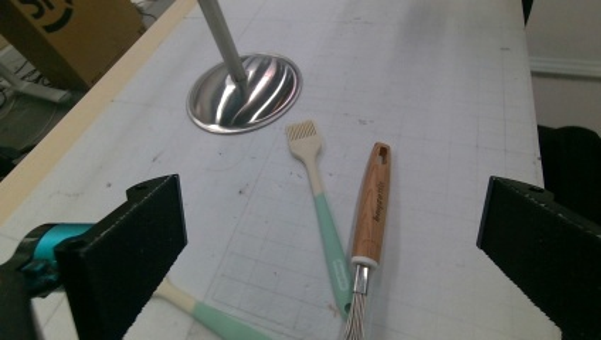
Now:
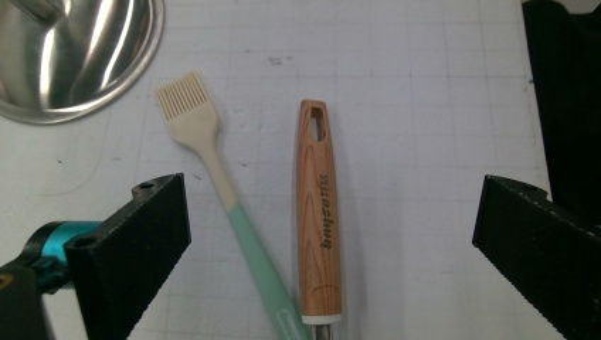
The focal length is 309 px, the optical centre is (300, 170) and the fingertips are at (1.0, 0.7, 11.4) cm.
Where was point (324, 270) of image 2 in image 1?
[372, 232]
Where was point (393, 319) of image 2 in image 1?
[415, 287]
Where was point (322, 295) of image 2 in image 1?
[368, 245]
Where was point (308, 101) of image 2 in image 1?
[379, 143]
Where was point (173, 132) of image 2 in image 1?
[292, 147]
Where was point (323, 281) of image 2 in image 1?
[370, 237]
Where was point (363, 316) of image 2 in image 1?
[393, 281]
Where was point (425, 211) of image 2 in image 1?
[449, 223]
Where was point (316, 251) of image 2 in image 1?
[369, 220]
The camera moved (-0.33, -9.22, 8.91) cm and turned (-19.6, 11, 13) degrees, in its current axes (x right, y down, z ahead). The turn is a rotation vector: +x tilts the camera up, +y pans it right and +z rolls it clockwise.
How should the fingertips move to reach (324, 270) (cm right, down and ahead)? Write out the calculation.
In image 1: (372, 232)
Lens distortion: small
With the camera's turn undone = (372, 232) rotated by (19.6, -11, -13) degrees = (311, 115)
Shift in y = 115 - 270 = -155 px
Pixels from centre = 115 - 170 = -55 px
Depth = (focal length * move down - pixels from centre * move ahead) / shift = (309 * (-9.22) - (-55) * 8.91) / (-155) = (-2848.98 - (-490.05)) / (-155) = -2358.93 / (-155) = 15.2 cm
Right of the camera = (x - centre x) * depth / focal length = (324 - 300) * 15.2 / 309 = 1.2 cm
Down from the camera = (y - centre y) * depth / focal length = (270 - 170) * 15.2 / 309 = 4.9 cm
Offset = (right, down, depth) - fingertips = (1.2, 4.9, 15.2) - (1.0, 0.7, 11.4) = (0.2, 4.2, 3.8) cm
Would closing now pinch that exact spot? no
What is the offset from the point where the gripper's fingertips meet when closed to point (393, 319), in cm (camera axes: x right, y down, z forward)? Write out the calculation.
In image 1: (415, 287)
Lens distortion: small
With the camera's turn undone = (415, 287) rotated by (19.6, -11, -13) degrees = (356, 155)
Shift in y = 155 - 319 = -164 px
Pixels from centre = 155 - 170 = -15 px
Depth = (focal length * move down - pixels from centre * move ahead) / shift = (309 * (-9.22) - (-15) * 8.91) / (-164) = (-2848.98 - (-133.65)) / (-164) = -2715.33 / (-164) = 16.6 cm
Right of the camera = (x - centre x) * depth / focal length = (393 - 300) * 16.6 / 309 = 5.0 cm
Down from the camera = (y - centre y) * depth / focal length = (319 - 170) * 16.6 / 309 = 8.0 cm
Offset = (right, down, depth) - fingertips = (5.0, 8.0, 16.6) - (1.0, 0.7, 11.4) = (4.0, 7.3, 5.2) cm
Would closing now pinch that exact spot? no
